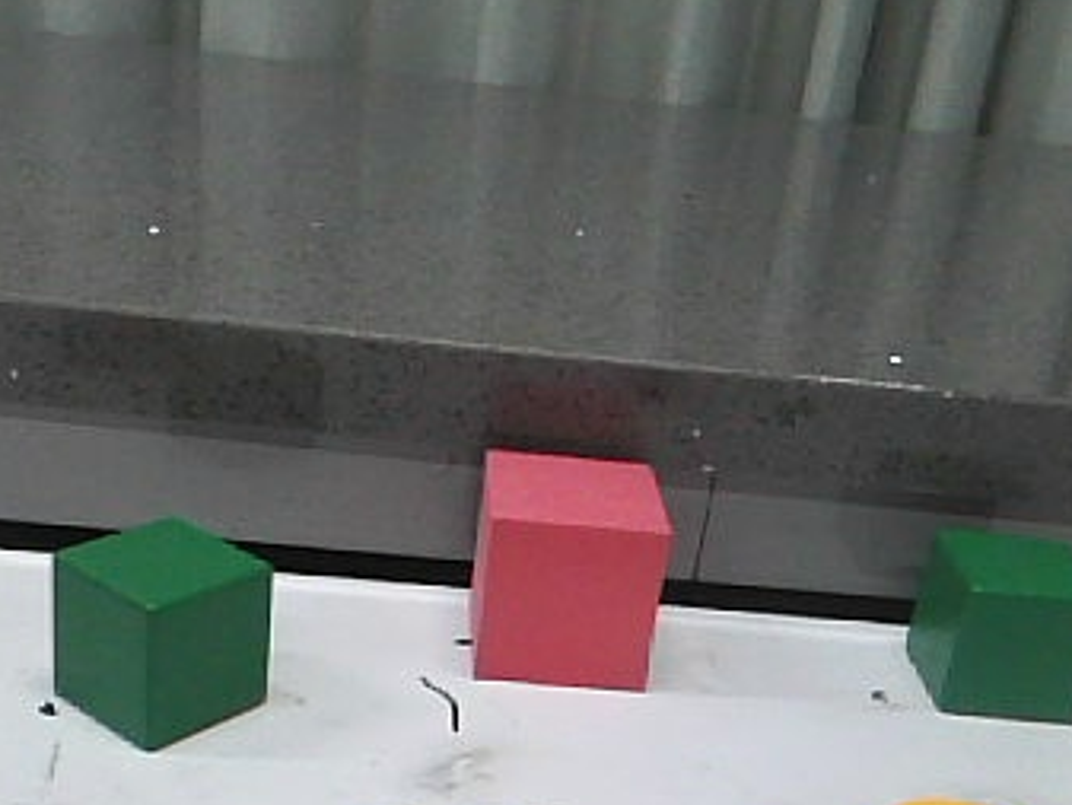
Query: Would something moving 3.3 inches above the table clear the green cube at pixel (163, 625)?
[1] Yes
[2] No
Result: 1
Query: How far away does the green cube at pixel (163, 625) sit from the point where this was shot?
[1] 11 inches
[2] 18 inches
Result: 2
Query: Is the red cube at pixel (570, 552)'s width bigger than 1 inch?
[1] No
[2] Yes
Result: 2
